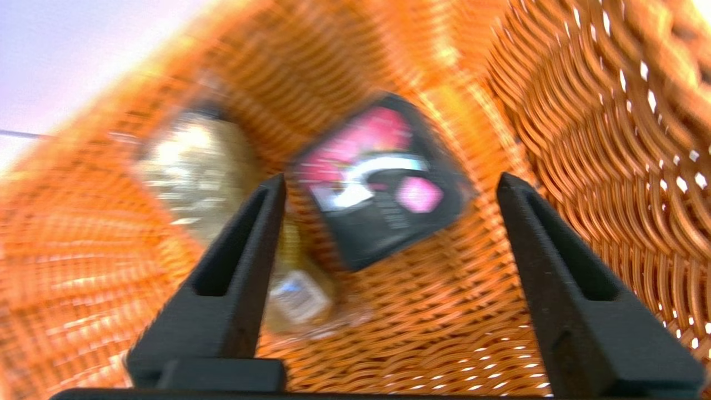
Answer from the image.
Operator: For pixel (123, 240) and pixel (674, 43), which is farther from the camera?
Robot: I think pixel (123, 240).
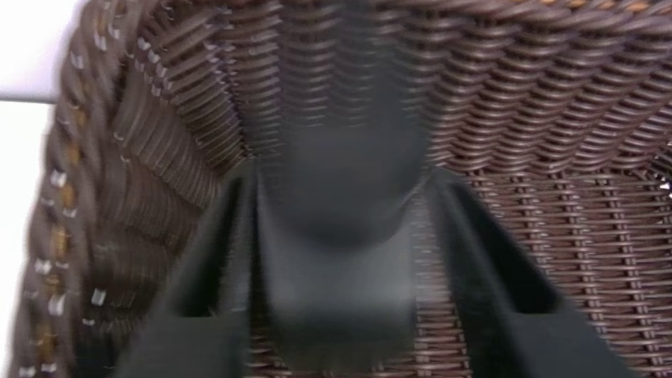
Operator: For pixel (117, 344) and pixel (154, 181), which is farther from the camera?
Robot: I think pixel (154, 181).
